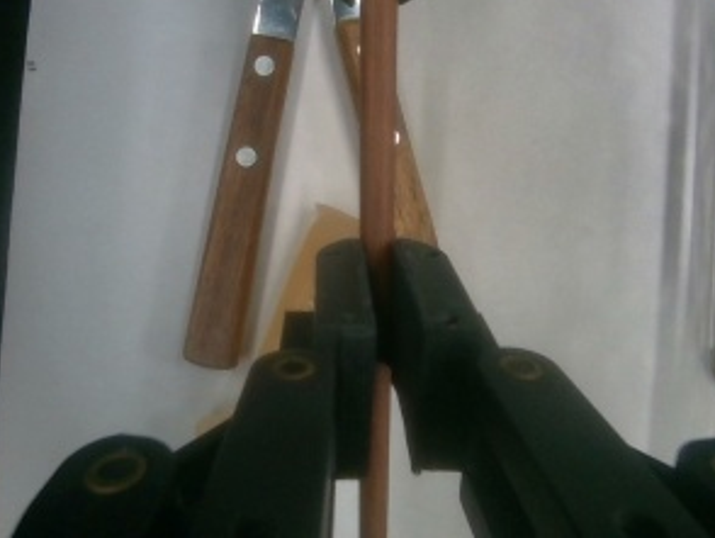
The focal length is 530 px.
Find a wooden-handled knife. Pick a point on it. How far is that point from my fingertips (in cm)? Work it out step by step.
Where the fingertips would meet: at (371, 276), depth ≈ 11.2 cm
Wooden-handled knife: at (222, 290), depth ≈ 15.3 cm
Forward = object depth − fingertip depth = 15.3 − 11.2 = 4.1 cm
Right of the fingertips ≈ -4.0 cm
Down from the fingertips ≈ 0.6 cm
Total distance = √(forward² + right² + down²) = √(4.1² + (-4.0)² + 0.6²) = 5.8 cm
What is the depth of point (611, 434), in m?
0.057
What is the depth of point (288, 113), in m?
0.166
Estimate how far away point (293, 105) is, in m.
0.166
